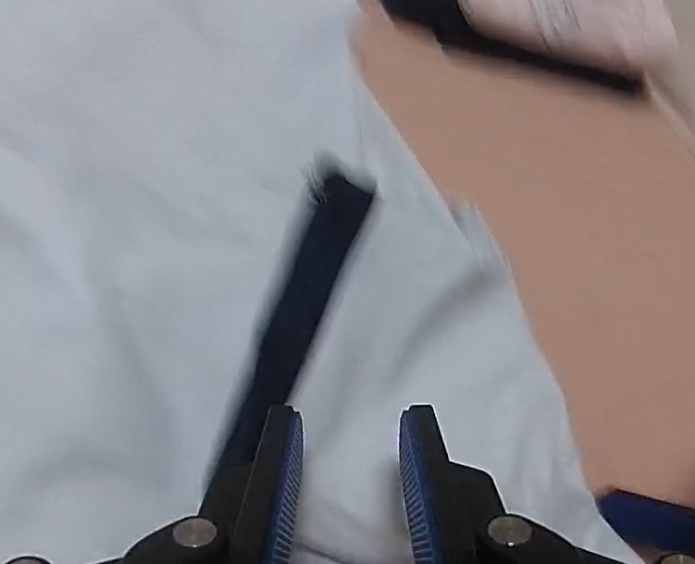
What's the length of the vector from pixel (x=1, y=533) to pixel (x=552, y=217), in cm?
It comes to 29.1 centimetres.

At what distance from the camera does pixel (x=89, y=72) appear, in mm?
The camera is 250 millimetres from pixel (x=89, y=72).

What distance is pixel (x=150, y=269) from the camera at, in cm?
I'd estimate 19.1 centimetres.

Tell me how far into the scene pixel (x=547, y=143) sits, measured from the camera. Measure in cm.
About 34.0 centimetres from the camera.

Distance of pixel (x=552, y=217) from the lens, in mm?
299 millimetres from the camera.

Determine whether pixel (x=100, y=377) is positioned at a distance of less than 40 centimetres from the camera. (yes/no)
yes

